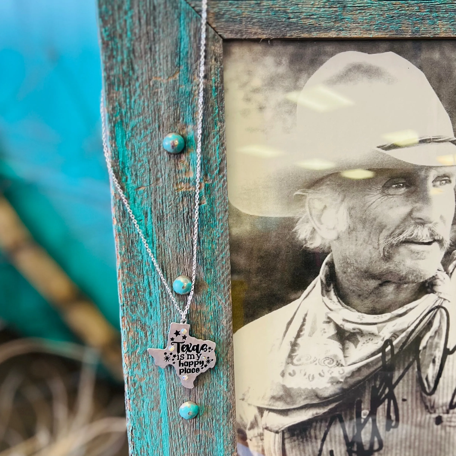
I'd like to know how much farther point (94, 95) is than point (113, 142) from where the camera is. In inches, please.
about 5.7 in
What is the true 3D distance from the texas shaped pendant at (185, 354) to point (162, 195), in inches?
about 4.1 in
Distance between point (338, 6) and point (113, 142) please
In inches, please.
about 6.4 in
